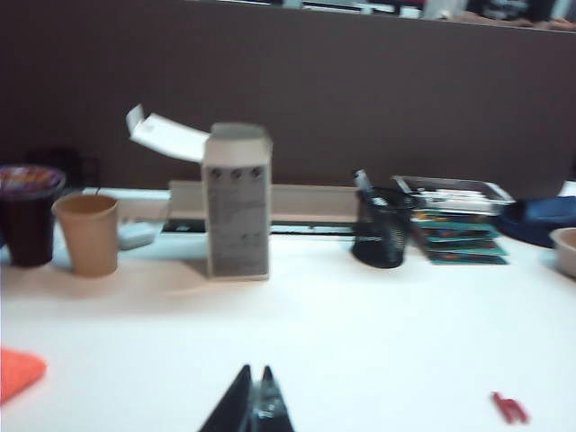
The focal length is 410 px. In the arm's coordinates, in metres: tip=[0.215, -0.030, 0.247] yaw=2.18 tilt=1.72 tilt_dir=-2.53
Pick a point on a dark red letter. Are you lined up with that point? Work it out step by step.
Dark red letter: at (509, 408)
Where the gripper would land if it went straight down: below the picture
Error right in the picture ≈ 0.213 m
Error up in the picture ≈ 0.216 m
Picture right, in the arm's axes = (cos(yaw), sin(yaw)) = (cos(2.18), sin(2.18)) = (-0.572, 0.820)
Picture up, in the arm's axes = (-sin(yaw), cos(yaw)) = (-0.820, -0.572)
Move = error right × picture right + error up × picture up = 0.213 × (-0.572, 0.820) + 0.216 × (-0.820, -0.572) = (-0.299, 0.051) m
New position = tip + move = (0.215, -0.030) + (-0.299, 0.051) = (-0.084, 0.021) m
Distance to move = √((-0.299)² + 0.051²) = 0.303 m
Lined up (within 0.02 m)? 0.303 ≥ 0.02, so no
